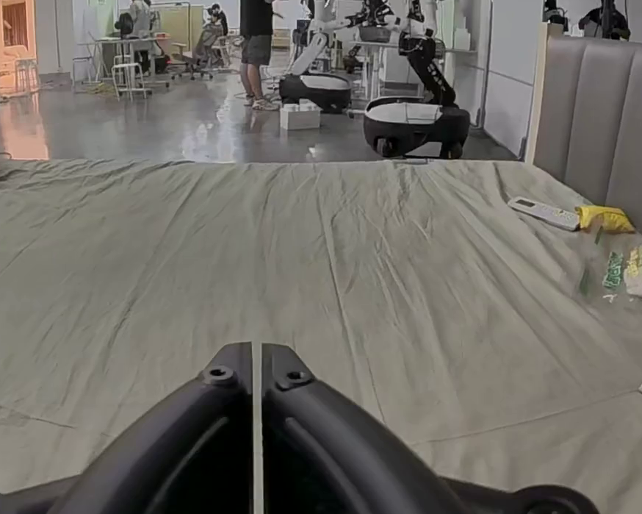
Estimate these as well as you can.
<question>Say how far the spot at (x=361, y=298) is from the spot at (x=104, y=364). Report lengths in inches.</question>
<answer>approximately 12.2 inches</answer>
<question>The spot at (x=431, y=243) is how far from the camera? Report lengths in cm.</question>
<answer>approximately 66.0 centimetres</answer>
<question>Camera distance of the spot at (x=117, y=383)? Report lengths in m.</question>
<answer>approximately 0.365 metres</answer>
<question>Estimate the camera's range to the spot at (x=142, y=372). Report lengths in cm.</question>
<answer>approximately 38.3 centimetres</answer>
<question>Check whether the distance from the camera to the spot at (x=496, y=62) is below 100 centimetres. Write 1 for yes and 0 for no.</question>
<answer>0</answer>
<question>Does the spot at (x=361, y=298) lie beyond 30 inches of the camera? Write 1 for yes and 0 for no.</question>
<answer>0</answer>
